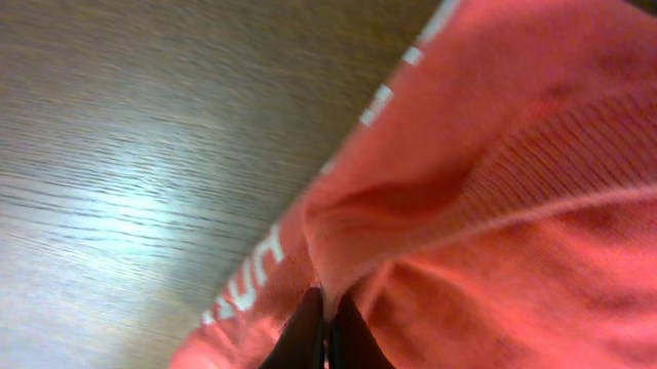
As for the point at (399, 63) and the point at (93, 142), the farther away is the point at (93, 142).
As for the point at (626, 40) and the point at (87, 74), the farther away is the point at (87, 74).
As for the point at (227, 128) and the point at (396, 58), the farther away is the point at (227, 128).
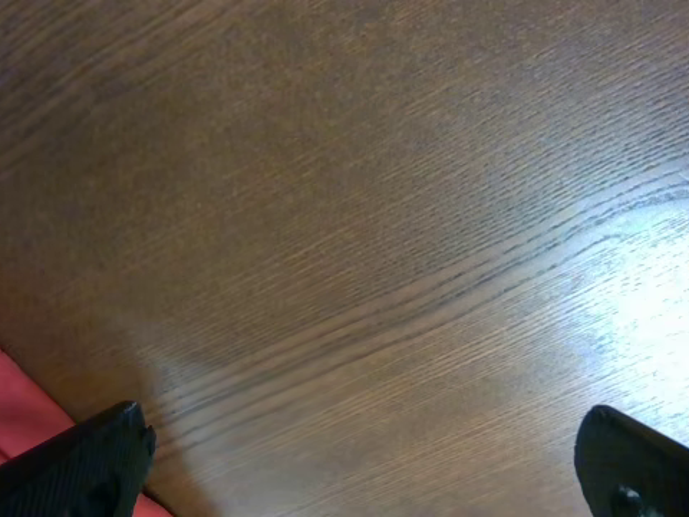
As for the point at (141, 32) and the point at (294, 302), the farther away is the point at (294, 302).
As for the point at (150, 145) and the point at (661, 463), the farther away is the point at (150, 145).
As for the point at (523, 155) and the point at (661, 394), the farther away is the point at (661, 394).
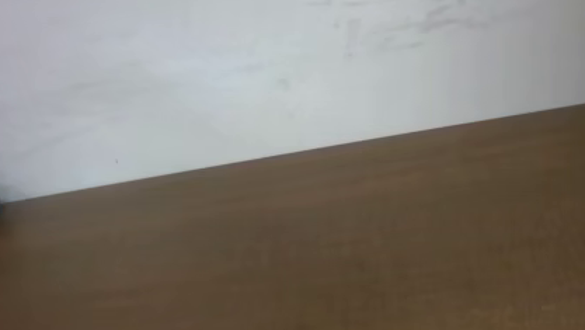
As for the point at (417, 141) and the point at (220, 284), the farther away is the point at (417, 141).
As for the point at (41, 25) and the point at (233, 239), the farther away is the point at (41, 25).
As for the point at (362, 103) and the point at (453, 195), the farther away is the point at (362, 103).
